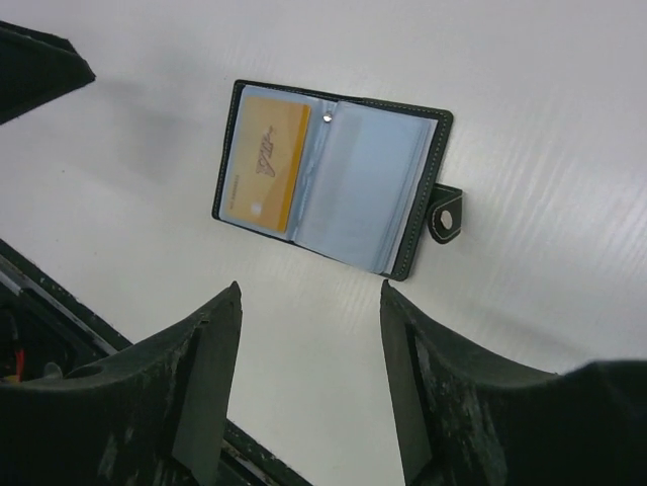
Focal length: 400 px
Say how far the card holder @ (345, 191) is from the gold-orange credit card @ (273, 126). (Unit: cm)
About 6.7 cm.
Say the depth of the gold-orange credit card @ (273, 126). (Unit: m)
0.267 m.
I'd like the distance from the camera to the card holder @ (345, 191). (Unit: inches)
Looks like 10.1 in.
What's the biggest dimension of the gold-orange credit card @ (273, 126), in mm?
86 mm.
